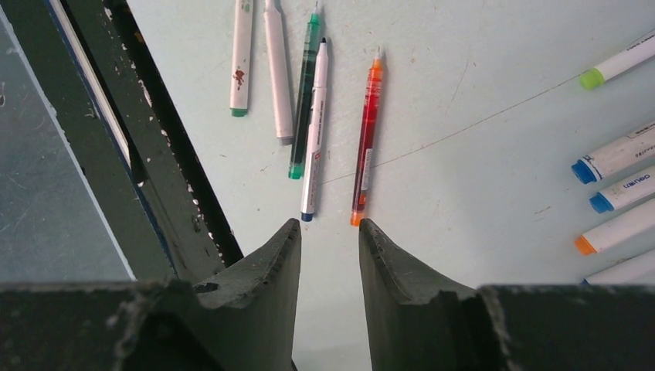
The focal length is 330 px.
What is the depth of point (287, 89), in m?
0.24
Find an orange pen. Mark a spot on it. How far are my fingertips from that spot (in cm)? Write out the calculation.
Where the fingertips would meet: at (328, 226), depth ≈ 14.9 cm
Orange pen: at (374, 86), depth ≈ 21.8 cm
Forward = object depth - fingertip depth = 21.8 - 14.9 = 6.9 cm
Right of the fingertips ≈ 2.9 cm
Down from the fingertips ≈ -8.3 cm
Total distance = sqrt(forward^2 + right^2 + down^2) = sqrt(6.9^2 + 2.9^2 + (-8.3)^2) = 11.2 cm
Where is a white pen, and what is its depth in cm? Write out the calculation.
Location: (319, 92)
Opposite edges: (306, 221), (325, 38)
Size in pixels = sqrt((325 - 306)^2 + (221 - 38)^2) = 184 px
Actual size ≈ 13.2 cm
Depth = focal length * actual size / size in pixels = 330 * 13.2 / 184 = 23.7 cm
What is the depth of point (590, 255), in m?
0.20
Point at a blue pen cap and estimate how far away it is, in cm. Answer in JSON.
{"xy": [601, 205], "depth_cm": 18.8}
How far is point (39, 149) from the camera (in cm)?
35.3
